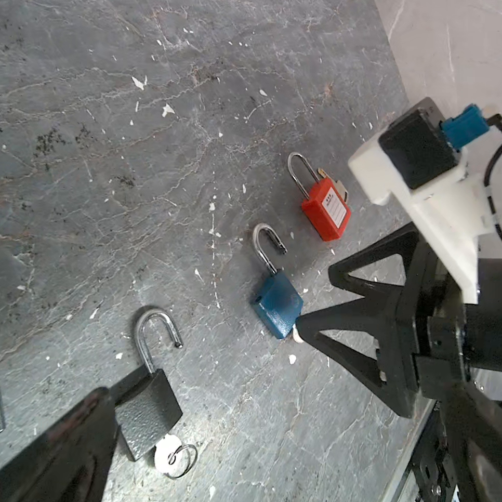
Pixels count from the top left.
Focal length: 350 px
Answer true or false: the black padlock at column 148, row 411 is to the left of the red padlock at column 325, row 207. true
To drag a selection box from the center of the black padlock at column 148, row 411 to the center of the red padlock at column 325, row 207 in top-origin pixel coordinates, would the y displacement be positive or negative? negative
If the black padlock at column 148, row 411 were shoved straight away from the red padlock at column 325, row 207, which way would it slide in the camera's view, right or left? left
